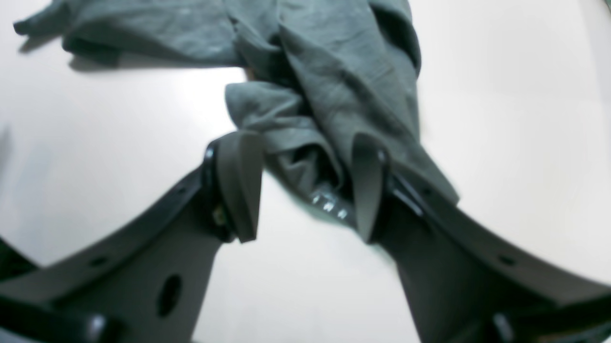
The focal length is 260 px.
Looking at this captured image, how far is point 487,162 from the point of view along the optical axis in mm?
257

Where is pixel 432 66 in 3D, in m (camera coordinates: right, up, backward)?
(0.143, 0.120, -0.295)

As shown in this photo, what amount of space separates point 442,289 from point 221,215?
0.07 metres

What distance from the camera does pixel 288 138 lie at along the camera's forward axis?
0.21m

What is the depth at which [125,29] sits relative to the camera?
220 mm

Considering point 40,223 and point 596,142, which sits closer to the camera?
point 40,223

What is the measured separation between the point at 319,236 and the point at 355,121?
0.328ft

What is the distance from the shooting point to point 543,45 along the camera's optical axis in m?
0.32

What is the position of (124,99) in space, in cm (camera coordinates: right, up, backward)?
(-16.5, 6.6, -23.7)

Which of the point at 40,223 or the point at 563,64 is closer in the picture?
the point at 40,223

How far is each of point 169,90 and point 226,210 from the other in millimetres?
206

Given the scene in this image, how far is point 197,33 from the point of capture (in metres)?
0.24

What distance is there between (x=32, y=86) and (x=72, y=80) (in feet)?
0.11

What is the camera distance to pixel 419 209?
0.239 ft

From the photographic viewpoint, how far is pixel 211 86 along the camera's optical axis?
24.9cm

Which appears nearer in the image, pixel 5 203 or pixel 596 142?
pixel 5 203

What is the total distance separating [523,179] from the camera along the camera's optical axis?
25.3 centimetres
